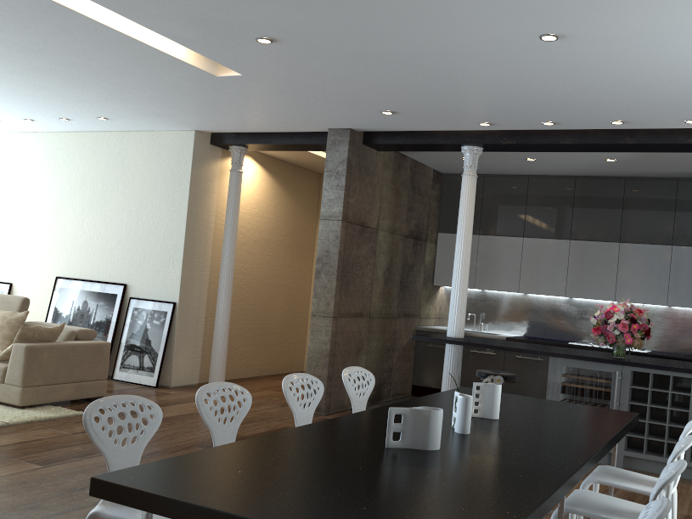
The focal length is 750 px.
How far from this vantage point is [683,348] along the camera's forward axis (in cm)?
898

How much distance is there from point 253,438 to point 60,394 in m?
4.68

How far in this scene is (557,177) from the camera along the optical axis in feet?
31.1

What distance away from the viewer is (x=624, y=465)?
647 centimetres

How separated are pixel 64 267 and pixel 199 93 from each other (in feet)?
12.7

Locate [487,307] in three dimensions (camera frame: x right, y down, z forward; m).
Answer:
(1.93, 0.66, 10.17)

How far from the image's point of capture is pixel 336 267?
783cm

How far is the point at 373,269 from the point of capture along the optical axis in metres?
8.56

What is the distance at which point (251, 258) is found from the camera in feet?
32.8

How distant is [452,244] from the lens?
1008 cm

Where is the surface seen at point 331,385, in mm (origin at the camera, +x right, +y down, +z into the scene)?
(-150, 1317, 7869)

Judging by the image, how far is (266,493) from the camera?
2276 millimetres

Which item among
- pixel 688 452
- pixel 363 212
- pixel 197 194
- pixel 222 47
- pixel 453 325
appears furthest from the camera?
pixel 197 194

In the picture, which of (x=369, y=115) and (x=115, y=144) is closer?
(x=369, y=115)

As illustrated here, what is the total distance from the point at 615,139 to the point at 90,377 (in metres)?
5.47

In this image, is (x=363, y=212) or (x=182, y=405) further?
(x=363, y=212)

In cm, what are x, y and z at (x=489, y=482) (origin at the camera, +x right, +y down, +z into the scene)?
(51, 79, 262)

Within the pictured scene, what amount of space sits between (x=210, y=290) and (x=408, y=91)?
4178 mm

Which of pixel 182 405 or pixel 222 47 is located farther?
pixel 182 405

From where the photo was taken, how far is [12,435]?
5817mm

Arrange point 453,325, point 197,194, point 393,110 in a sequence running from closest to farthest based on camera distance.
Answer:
point 393,110, point 453,325, point 197,194

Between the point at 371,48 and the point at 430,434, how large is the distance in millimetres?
3011

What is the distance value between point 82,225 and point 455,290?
4882 millimetres
